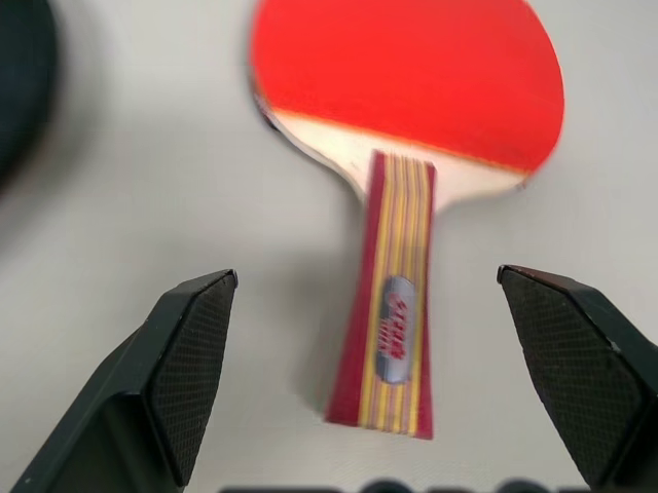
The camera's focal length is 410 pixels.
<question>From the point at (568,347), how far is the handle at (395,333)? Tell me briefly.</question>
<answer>I'd say 7.3 cm.</answer>
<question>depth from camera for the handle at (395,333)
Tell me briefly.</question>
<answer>The handle at (395,333) sits about 14.6 cm away.</answer>
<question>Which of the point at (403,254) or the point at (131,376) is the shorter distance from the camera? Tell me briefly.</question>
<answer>The point at (131,376) is nearer the lens.</answer>
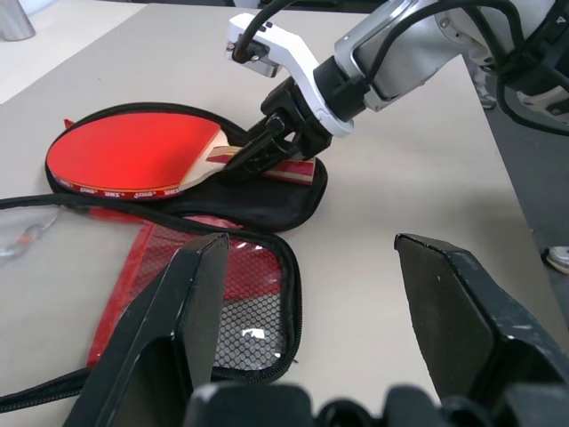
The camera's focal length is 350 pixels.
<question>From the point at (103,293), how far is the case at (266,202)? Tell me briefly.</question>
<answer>I'd say 14.3 cm.</answer>
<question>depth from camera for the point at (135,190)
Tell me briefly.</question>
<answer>The point at (135,190) sits about 29.2 cm away.</answer>
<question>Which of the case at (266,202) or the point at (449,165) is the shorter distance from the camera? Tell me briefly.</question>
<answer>The case at (266,202) is nearer the lens.</answer>
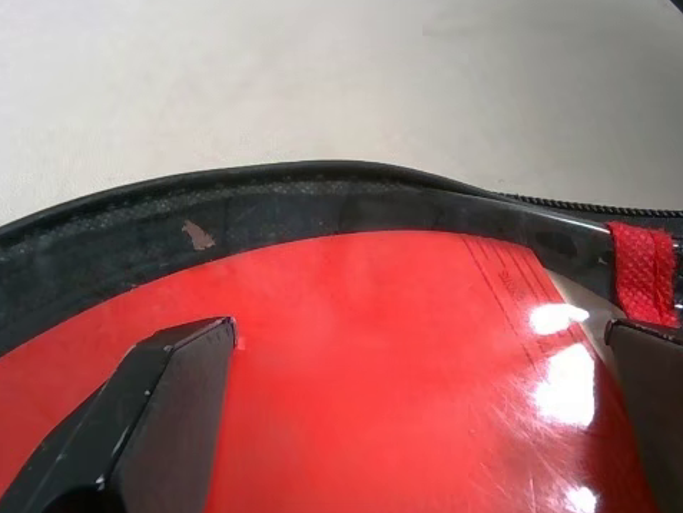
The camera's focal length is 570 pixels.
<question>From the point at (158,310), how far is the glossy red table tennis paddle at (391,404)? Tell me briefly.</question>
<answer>I'd say 5.0 cm.</answer>
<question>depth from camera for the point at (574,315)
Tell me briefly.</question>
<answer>The point at (574,315) sits about 11.3 cm away.</answer>
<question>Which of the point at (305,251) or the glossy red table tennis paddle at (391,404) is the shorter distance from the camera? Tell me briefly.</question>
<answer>The glossy red table tennis paddle at (391,404) is nearer the lens.</answer>
